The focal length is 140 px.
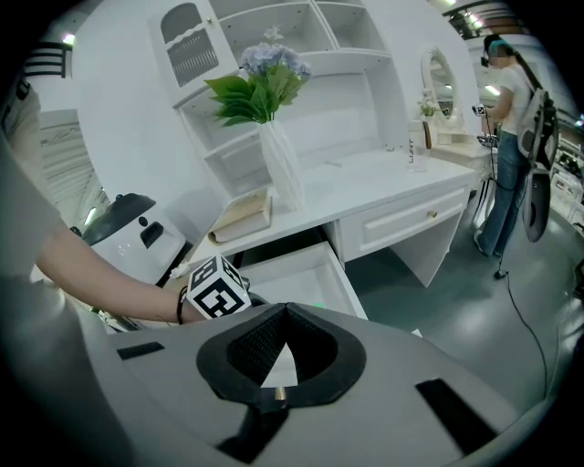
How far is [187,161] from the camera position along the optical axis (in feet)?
2.22

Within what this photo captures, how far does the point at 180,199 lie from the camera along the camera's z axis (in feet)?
2.60

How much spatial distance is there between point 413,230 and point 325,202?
29.5 centimetres

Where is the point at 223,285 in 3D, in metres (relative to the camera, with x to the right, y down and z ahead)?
(-0.086, 0.066, 0.164)

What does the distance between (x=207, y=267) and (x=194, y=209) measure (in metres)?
0.88

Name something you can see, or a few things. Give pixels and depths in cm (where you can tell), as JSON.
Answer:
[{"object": "drawer", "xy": [306, 275], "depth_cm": 41.9}, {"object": "person", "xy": [511, 101]}]

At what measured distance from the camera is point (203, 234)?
699 millimetres

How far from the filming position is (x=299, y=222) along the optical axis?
0.965ft

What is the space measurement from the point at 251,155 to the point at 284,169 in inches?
22.07

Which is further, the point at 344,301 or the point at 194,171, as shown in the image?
the point at 194,171

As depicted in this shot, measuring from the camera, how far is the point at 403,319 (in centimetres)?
60.5

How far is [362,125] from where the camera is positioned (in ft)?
2.14

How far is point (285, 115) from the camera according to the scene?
2.027 feet

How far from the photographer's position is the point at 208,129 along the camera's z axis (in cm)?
57.6

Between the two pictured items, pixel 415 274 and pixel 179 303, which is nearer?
pixel 179 303

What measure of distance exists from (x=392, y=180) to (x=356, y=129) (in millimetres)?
599

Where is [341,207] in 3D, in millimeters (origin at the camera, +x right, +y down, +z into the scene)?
(114, -59, 288)

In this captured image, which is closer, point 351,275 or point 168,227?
point 168,227
